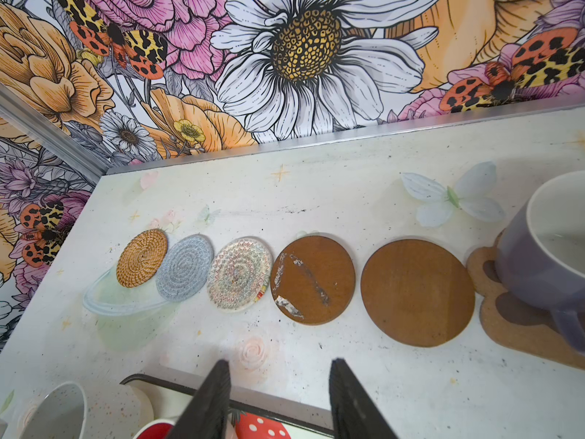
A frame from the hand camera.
the point at [211, 114] z-depth ... 47.5 cm.
range the lavender mug at [557, 273] to the paw coaster at [517, 330] ... 8.0 cm.
the paw coaster at [517, 330] depth from viewpoint ... 23.5 cm.
distance from camera to the lavender mug at [557, 273] ... 18.5 cm.
the point at [154, 124] vs the point at [263, 371] nearer ... The point at [263, 371].
